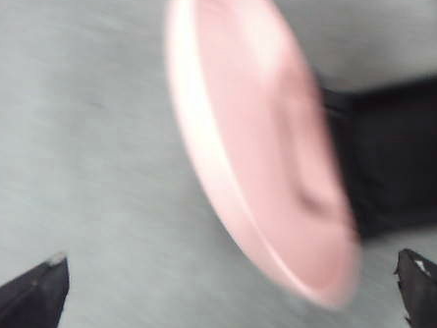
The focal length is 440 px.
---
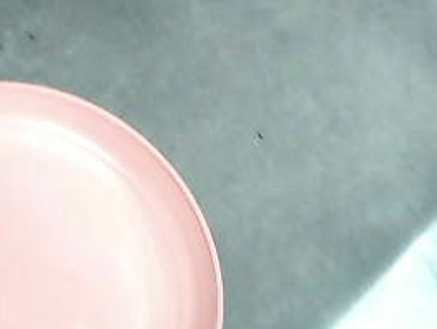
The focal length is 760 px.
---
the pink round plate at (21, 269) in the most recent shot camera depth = 383mm.
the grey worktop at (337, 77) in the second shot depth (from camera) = 609mm.
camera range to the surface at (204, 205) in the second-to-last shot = 374mm.
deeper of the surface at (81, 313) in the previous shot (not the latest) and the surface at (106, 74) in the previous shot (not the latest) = The surface at (106, 74) in the previous shot (not the latest).
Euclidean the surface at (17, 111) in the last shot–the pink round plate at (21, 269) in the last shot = 86mm.
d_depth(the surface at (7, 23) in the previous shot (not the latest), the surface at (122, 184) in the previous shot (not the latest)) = 110mm.
